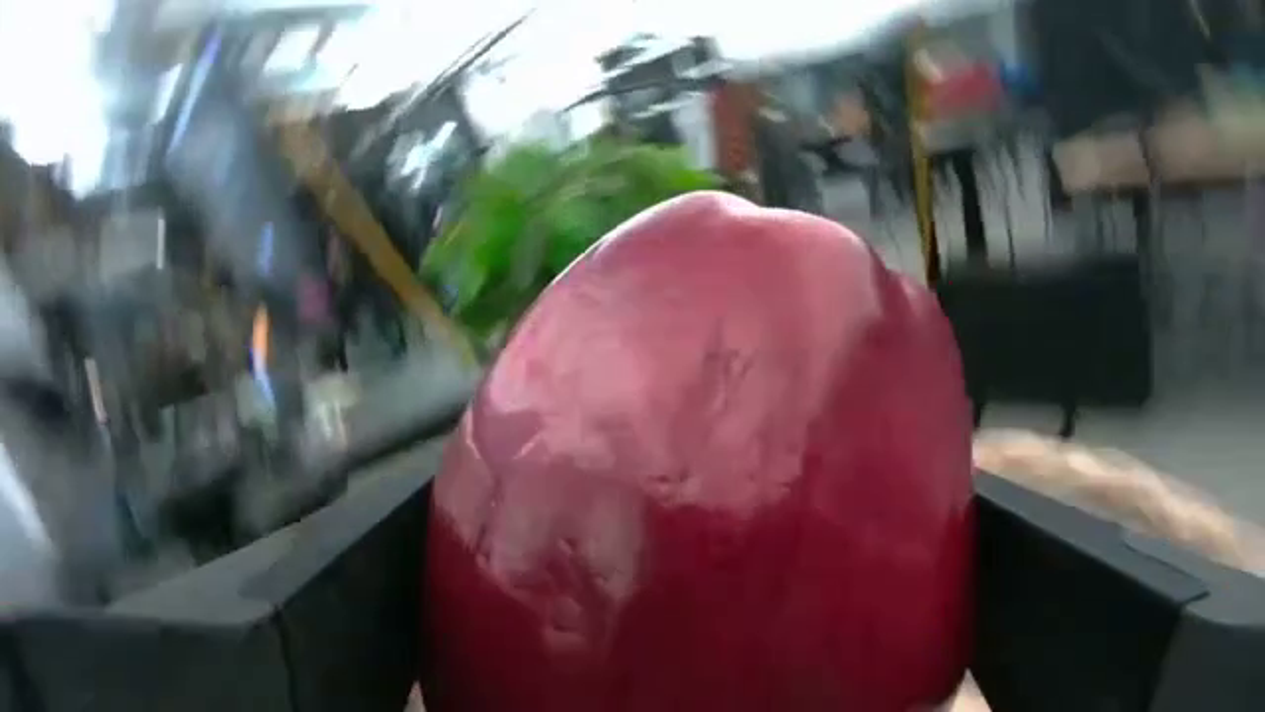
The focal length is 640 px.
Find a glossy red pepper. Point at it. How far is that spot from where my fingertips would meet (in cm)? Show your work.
Where the fingertips would meet: at (689, 470), depth ≈ 10.9 cm
Glossy red pepper: at (700, 546), depth ≈ 6.7 cm
Ahead = object depth − fingertip depth = 6.7 − 10.9 = -4.2 cm
Right of the fingertips ≈ -0.3 cm
Down from the fingertips ≈ 0.1 cm
Distance = √(ahead² + right² + down²) = √((-4.2)² + (-0.3)² + 0.1²) = 4.2 cm
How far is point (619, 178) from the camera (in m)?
0.441
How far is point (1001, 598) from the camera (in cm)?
8.4
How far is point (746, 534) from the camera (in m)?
0.067
